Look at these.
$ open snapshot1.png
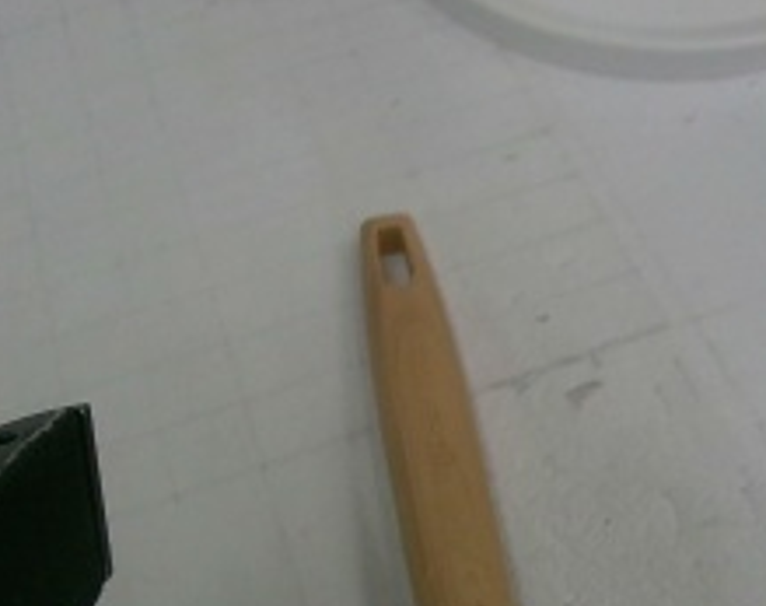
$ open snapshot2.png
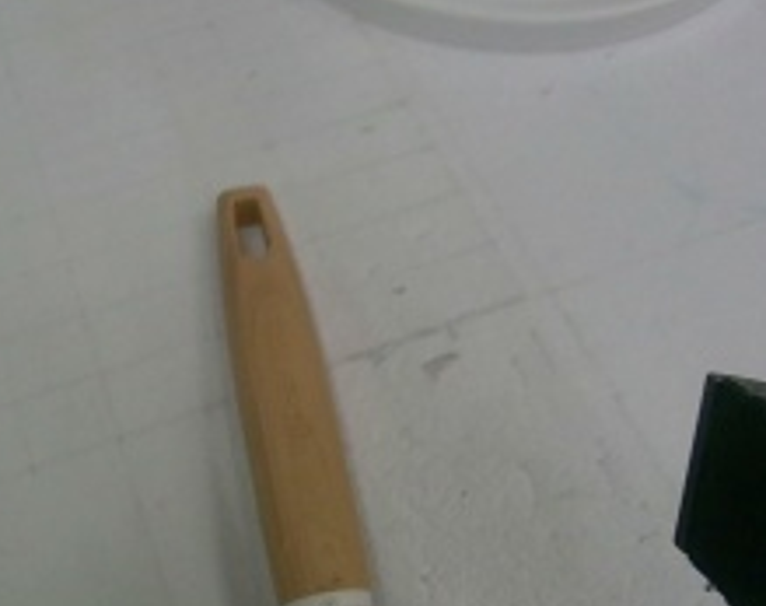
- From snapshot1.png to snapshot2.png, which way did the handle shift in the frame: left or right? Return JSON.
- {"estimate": "left"}
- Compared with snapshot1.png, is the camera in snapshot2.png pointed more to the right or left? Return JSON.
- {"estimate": "right"}
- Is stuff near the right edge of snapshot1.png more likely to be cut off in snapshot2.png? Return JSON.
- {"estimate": "no"}
